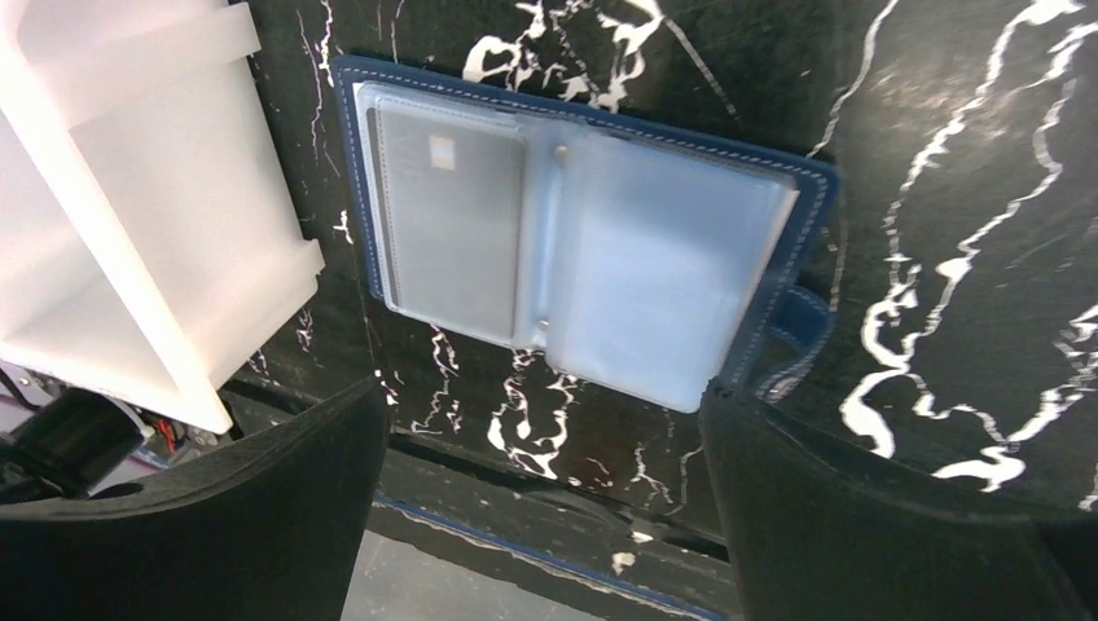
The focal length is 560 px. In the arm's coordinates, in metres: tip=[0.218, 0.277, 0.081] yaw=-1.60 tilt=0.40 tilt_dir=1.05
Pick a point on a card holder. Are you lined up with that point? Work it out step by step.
Card holder: at (574, 236)
Spot straight below the gripper: (599, 276)
Error right in the image ≈ -0.009 m
Error up in the image ≈ 0.013 m
Image right, in the arm's axes = (cos(yaw), sin(yaw)) = (cos(-1.60), sin(-1.60)) = (-0.029, -1.000)
Image up, in the arm's axes = (-sin(yaw), cos(yaw)) = (1.000, -0.029)
Move = error right × image right + error up × image up = -0.009 × (-0.029, -1.000) + 0.013 × (1.000, -0.029) = (0.013, 0.009) m
Target = tip + move = (0.218, 0.277) + (0.013, 0.009) = (0.231, 0.286) m
Distance to move = √(0.013² + 0.009²) = 0.016 m
Lined up (within 0.02 m)? 0.016 < 0.02, so yes
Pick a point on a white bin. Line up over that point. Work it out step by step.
White bin: at (162, 265)
Spot straight below the gripper: (599, 276)
Error right in the image ≈ -0.135 m
Error up in the image ≈ 0.005 m
Image right, in the arm's axes = (cos(yaw), sin(yaw)) = (cos(-1.60), sin(-1.60)) = (-0.029, -1.000)
Image up, in the arm's axes = (-sin(yaw), cos(yaw)) = (1.000, -0.029)
Move = error right × image right + error up × image up = -0.135 × (-0.029, -1.000) + 0.005 × (1.000, -0.029) = (0.009, 0.135) m
Target = tip + move = (0.218, 0.277) + (0.009, 0.135) = (0.227, 0.412) m
Distance to move = √(0.009² + 0.135²) = 0.135 m
Lined up to begin with (within 0.02 m)? 0.135 ≥ 0.02, so no
